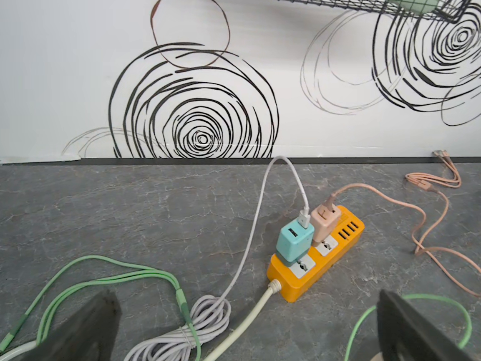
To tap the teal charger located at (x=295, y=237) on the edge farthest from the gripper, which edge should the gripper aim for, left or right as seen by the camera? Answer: right
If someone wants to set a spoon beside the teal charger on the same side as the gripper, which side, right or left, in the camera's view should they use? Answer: left
